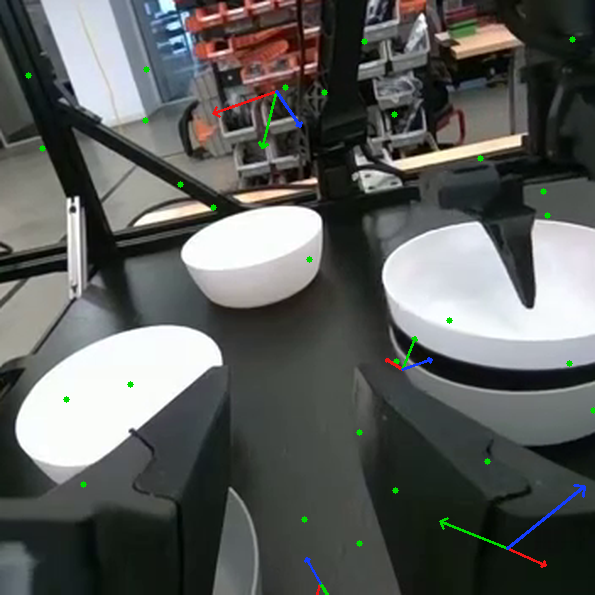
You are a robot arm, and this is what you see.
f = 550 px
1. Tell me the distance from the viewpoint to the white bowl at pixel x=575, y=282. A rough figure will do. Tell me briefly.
Approximately 35 cm.
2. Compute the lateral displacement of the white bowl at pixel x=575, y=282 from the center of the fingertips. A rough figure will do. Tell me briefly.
Roughly 21 cm to the right.
